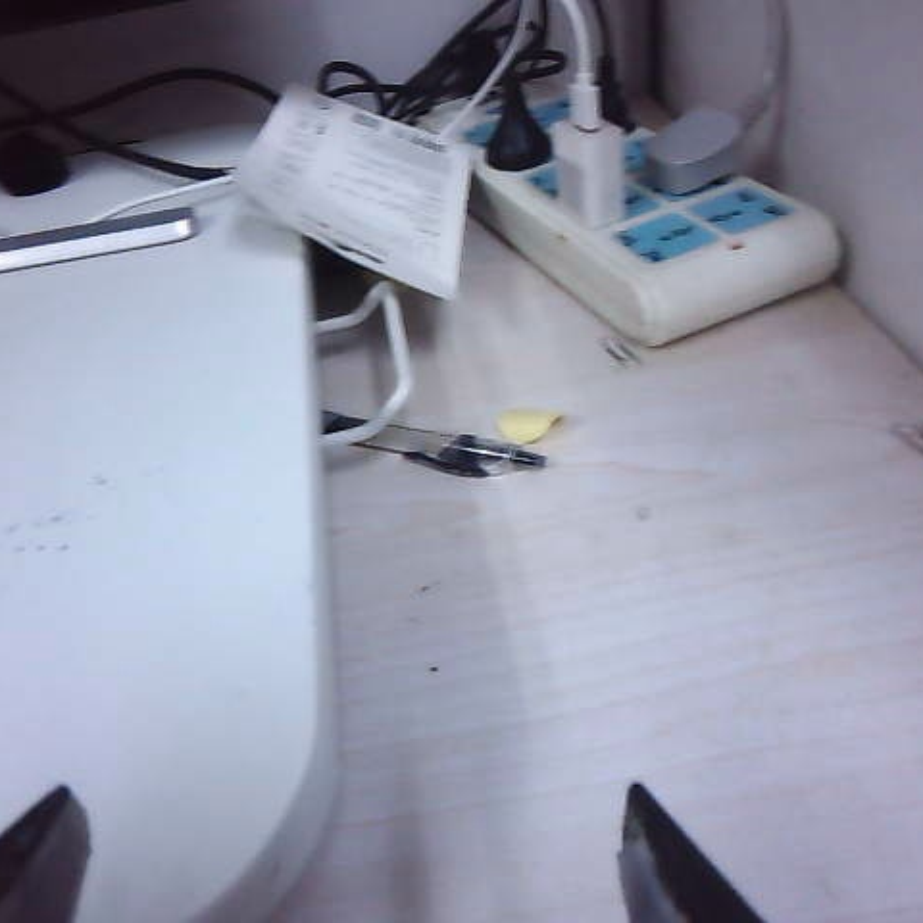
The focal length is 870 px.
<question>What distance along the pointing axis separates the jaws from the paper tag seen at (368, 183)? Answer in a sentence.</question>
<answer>Only counting the approach direction, the paper tag seen at (368, 183) is forward of the fingertip plane by 36 centimetres.</answer>
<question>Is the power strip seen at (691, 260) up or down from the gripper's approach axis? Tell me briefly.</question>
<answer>Move down.</answer>
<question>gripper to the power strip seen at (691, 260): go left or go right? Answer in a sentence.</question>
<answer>The lateral correction needed for the power strip seen at (691, 260) is to the right.</answer>
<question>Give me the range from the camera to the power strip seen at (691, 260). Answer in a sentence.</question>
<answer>From the viewpoint of this photo, the power strip seen at (691, 260) is 37 centimetres away.</answer>
